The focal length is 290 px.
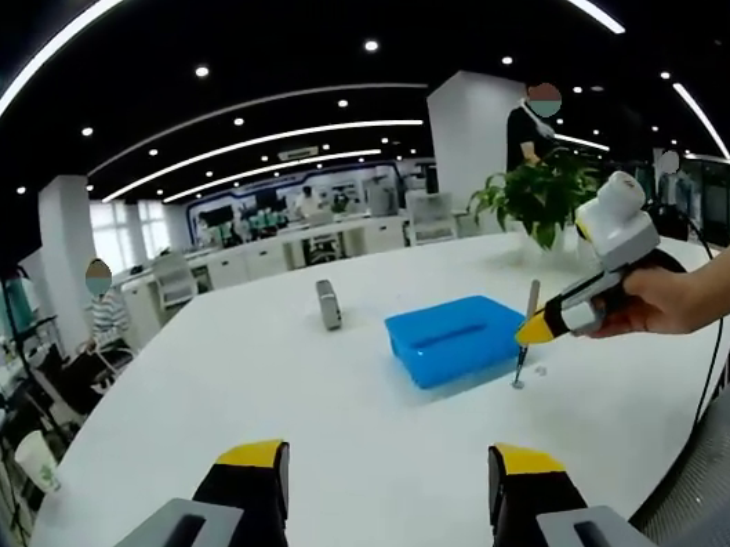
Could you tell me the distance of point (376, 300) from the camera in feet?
2.140

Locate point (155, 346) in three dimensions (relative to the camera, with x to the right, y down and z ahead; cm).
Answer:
(-55.6, 16.8, 60.3)

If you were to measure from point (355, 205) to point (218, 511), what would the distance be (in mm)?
5667

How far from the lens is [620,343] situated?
301 millimetres

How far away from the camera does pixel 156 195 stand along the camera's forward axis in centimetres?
518.6

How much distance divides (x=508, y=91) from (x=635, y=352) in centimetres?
369.5

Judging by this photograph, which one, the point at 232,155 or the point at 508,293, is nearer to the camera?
the point at 508,293

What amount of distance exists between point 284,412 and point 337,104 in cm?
471.0

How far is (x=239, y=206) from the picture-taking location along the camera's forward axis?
5434 mm

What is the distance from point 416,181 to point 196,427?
5489mm

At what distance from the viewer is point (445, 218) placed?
119.79 inches

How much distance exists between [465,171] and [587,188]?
9.609 feet

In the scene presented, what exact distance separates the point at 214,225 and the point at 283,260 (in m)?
3.377

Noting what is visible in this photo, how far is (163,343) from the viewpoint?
2.009 feet

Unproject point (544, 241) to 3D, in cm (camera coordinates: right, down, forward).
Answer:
(46.3, -9.6, 65.5)

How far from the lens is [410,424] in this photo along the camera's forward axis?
268mm

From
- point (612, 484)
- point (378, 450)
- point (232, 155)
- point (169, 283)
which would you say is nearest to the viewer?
point (612, 484)

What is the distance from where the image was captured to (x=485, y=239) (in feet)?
3.890

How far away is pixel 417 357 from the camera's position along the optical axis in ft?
1.020

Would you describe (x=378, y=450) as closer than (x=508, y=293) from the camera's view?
Yes

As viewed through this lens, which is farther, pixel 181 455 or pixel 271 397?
pixel 271 397

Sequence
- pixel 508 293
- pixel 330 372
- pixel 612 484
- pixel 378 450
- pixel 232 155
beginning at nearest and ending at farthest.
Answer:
pixel 612 484 → pixel 378 450 → pixel 330 372 → pixel 508 293 → pixel 232 155

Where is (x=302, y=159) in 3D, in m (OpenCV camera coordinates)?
(-1.243, -2.250, 5.353)
